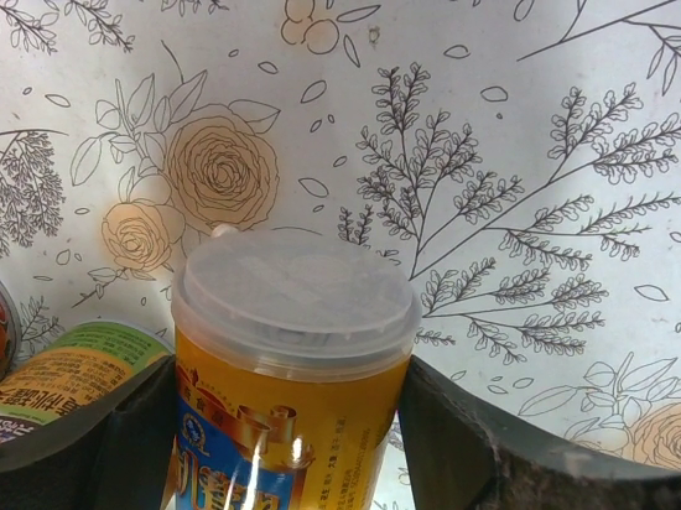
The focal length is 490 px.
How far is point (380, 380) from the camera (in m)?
0.11
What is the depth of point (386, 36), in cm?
13.0
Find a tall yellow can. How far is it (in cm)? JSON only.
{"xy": [296, 322], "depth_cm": 10.5}
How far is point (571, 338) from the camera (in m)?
0.15
